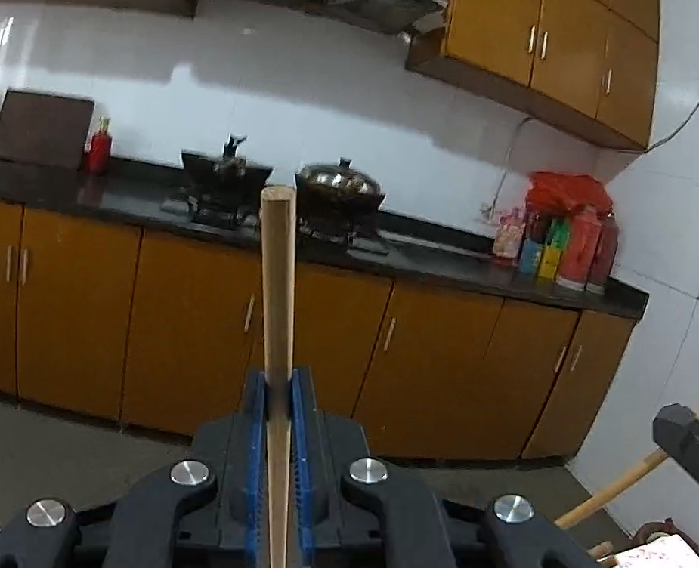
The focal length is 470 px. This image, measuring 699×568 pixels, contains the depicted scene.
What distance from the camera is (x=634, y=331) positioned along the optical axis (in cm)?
176.9

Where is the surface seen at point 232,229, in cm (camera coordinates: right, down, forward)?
(-33.8, -15.7, 131.9)

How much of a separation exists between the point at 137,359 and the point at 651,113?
2347mm

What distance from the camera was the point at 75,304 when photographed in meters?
1.225

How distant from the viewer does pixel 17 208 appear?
1.097 m

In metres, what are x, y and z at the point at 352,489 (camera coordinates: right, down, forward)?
(0.001, 0.035, 0.075)

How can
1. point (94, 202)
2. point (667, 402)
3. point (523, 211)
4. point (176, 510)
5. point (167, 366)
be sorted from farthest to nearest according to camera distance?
1. point (523, 211)
2. point (667, 402)
3. point (167, 366)
4. point (94, 202)
5. point (176, 510)

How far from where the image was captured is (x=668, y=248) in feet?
5.413

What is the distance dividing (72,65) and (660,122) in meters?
2.574

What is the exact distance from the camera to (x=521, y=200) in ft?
6.892

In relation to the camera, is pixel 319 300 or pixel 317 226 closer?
pixel 319 300

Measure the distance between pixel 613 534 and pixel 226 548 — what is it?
207.1 centimetres

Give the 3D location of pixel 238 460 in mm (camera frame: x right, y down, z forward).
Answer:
(-20, 33, 82)

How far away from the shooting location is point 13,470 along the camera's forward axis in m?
1.018

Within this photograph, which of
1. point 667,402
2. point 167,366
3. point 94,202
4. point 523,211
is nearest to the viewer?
point 94,202

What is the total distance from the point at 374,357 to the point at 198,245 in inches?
25.88

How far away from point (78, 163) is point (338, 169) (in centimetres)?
101.8

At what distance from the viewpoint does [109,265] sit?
3.995 feet

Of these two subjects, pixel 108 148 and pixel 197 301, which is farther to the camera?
pixel 108 148

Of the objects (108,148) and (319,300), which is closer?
(319,300)

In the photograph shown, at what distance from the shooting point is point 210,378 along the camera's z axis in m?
1.395

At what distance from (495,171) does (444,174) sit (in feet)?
0.861

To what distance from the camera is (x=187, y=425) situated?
143.2cm
